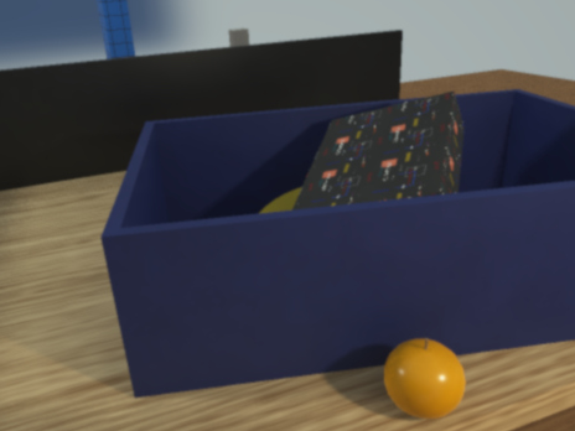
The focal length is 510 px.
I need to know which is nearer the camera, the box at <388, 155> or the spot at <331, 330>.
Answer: The spot at <331, 330>.
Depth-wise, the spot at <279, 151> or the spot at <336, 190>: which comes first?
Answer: The spot at <336, 190>.
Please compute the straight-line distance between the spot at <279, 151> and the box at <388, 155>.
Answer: 23.6 centimetres.
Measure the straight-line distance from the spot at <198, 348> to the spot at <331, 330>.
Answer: 12.4 centimetres.
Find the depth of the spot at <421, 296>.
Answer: 47.8 centimetres.
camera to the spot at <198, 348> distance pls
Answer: 46.1 centimetres.
